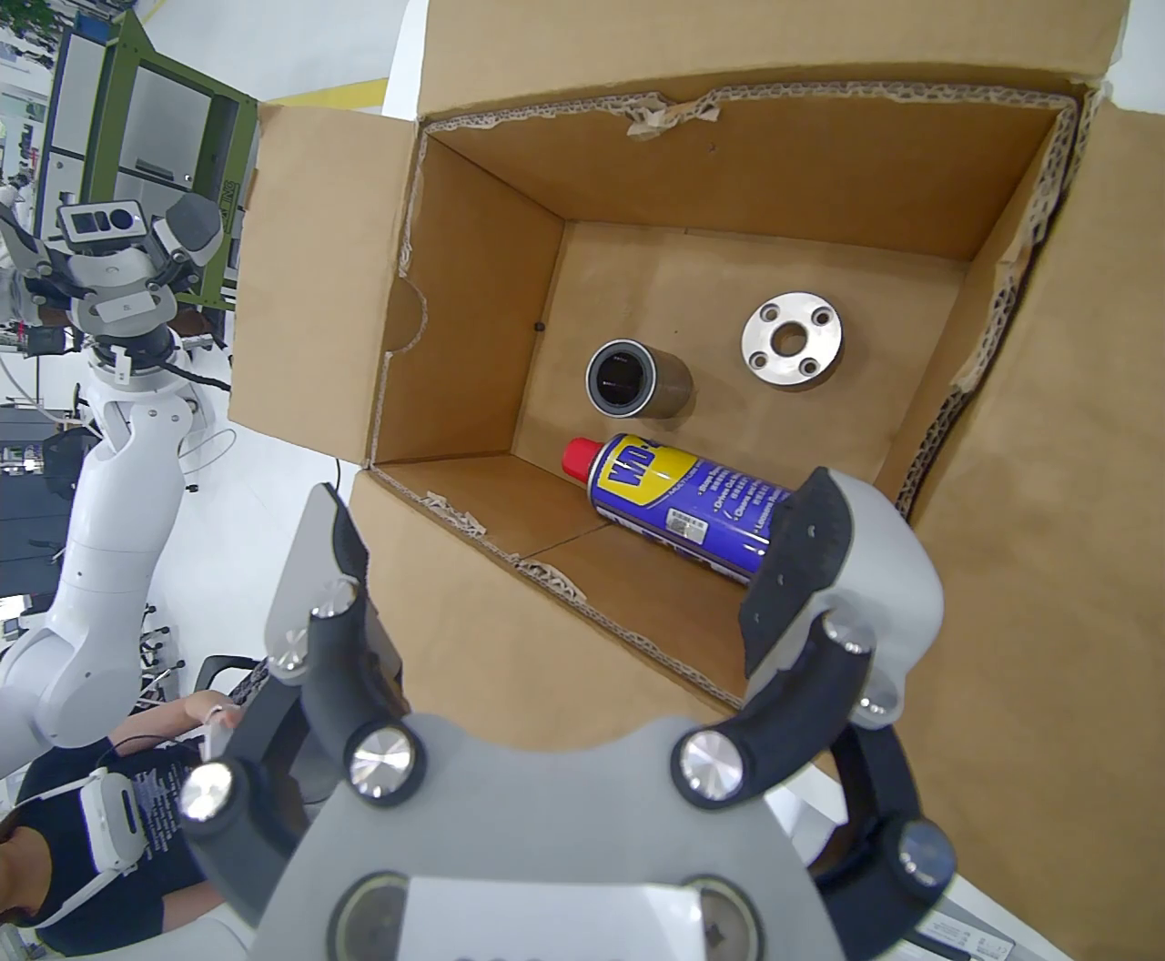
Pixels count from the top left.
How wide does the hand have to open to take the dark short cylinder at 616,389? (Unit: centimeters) 4.7 cm or so.
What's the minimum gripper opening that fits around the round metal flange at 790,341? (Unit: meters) The round metal flange at 790,341: about 0.059 m.
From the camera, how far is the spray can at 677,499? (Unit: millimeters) The camera is 277 mm from the spray can at 677,499.
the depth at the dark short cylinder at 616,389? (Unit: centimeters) It's about 30.8 cm away.
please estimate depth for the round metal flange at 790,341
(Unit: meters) It's 0.285 m away.
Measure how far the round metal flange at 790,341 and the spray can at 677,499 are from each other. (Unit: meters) Roughly 0.131 m.
